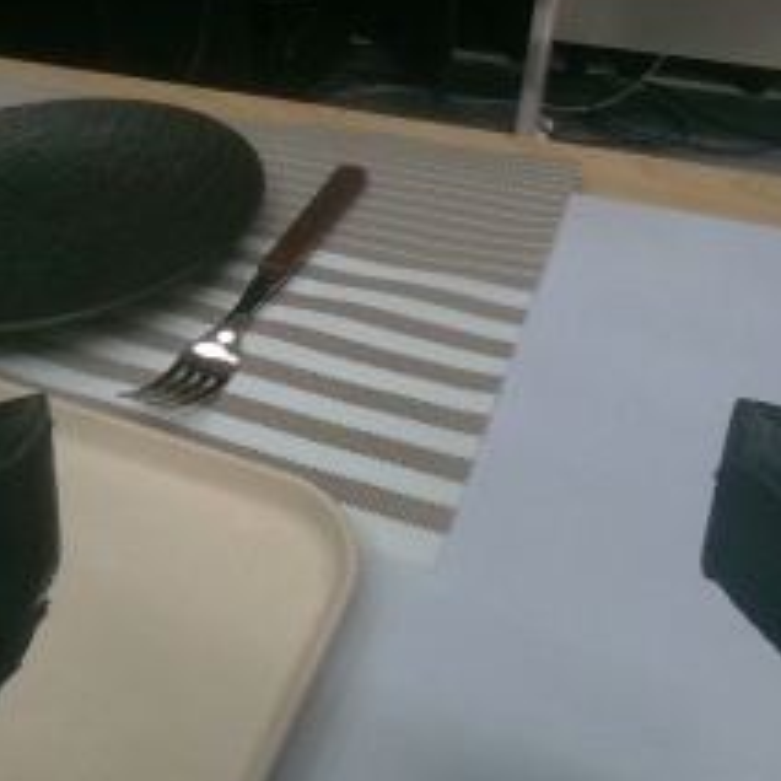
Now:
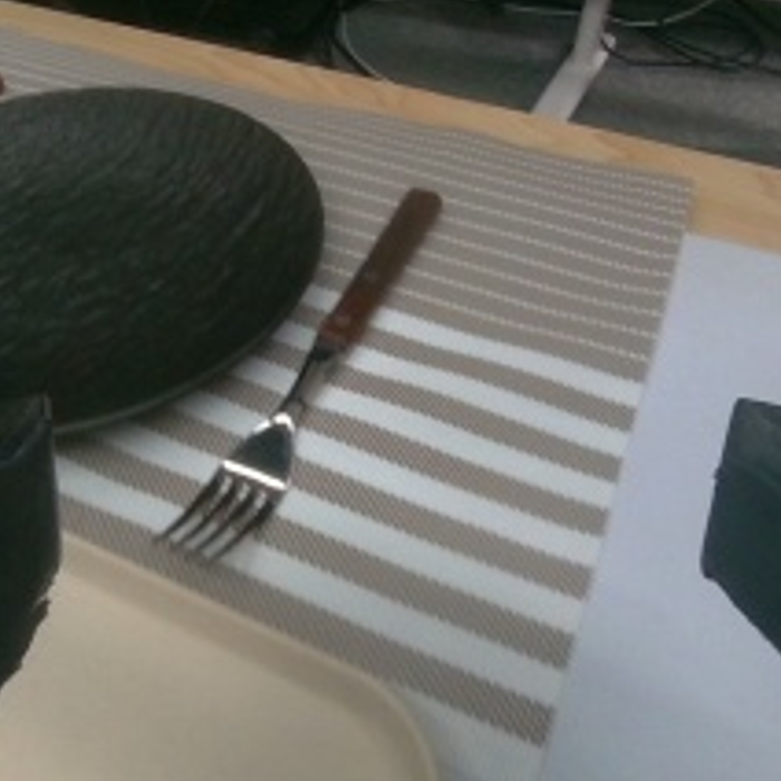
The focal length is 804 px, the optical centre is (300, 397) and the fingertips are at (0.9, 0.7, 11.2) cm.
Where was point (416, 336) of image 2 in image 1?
[344, 269]
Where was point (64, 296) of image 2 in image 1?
[45, 247]
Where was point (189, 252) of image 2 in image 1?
[152, 214]
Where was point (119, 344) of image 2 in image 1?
[91, 276]
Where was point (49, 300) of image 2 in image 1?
[32, 250]
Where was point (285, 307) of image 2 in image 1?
[230, 238]
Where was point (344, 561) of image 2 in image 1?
[281, 420]
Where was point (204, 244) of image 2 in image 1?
[165, 209]
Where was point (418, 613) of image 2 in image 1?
[343, 451]
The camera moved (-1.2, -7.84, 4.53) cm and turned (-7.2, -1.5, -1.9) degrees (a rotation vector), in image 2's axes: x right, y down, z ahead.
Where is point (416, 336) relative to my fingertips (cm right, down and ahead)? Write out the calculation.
In image 1: (344, 269)
Lens distortion: small
Corrected for the turn = (344, 269) rotated by (7.2, 1.5, 1.9) degrees = (373, 164)
Disparity in y = 164 - 336 = -172 px
Pixels from centre = 164 - 397 = -233 px
Depth = (focal length * move down - pixels from centre * move ahead) / disparity = (804 * (-7.84) - (-233) * 4.53) / (-172) = (-6303.36 - (-1055.49)) / (-172) = -5247.87 / (-172) = 30.5 cm
Right of the camera = (x - centre x) * depth / focal length = (416 - 300) * 30.5 / 804 = 4.4 cm
Down from the camera = (y - centre y) * depth / focal length = (336 - 397) * 30.5 / 804 = -2.3 cm
From the fingertips = (right, down, depth) - fingertips = (4.4, -2.3, 30.5) - (0.9, 0.7, 11.2) = (3.5, -3.0, 19.3) cm
Would closing now pinch that exact spot? no
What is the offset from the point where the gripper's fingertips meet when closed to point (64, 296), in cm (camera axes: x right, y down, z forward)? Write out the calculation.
In image 1: (45, 247)
Lens distortion: small
Corrected for the turn = (45, 247) rotated by (7.2, 1.5, 1.9) degrees = (67, 133)
Disparity in y = 133 - 296 = -163 px
Pixels from centre = 133 - 397 = -264 px
Depth = (focal length * move down - pixels from centre * move ahead) / disparity = (804 * (-7.84) - (-264) * 4.53) / (-163) = (-6303.36 - (-1195.92)) / (-163) = -5107.44 / (-163) = 31.3 cm
Right of the camera = (x - centre x) * depth / focal length = (64 - 300) * 31.3 / 804 = -9.2 cm
Down from the camera = (y - centre y) * depth / focal length = (296 - 397) * 31.3 / 804 = -3.9 cm
From the fingertips = (right, down, depth) - fingertips = (-9.2, -3.9, 31.3) - (0.9, 0.7, 11.2) = (-10.1, -4.6, 20.1) cm
Would closing now pinch that exact spot? no
